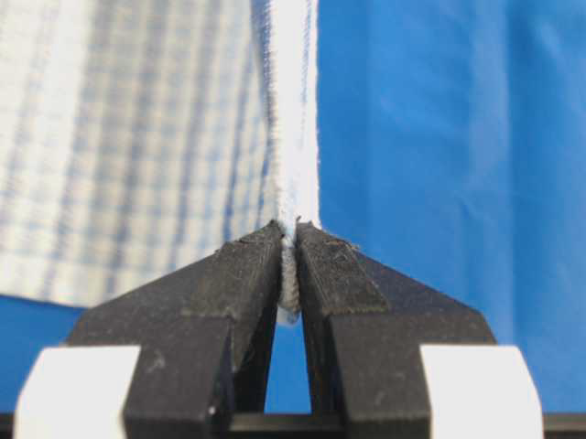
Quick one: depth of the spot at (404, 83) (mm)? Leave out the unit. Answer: 262
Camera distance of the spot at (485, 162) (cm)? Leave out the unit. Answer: 25.2
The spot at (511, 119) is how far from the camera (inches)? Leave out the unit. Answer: 10.1
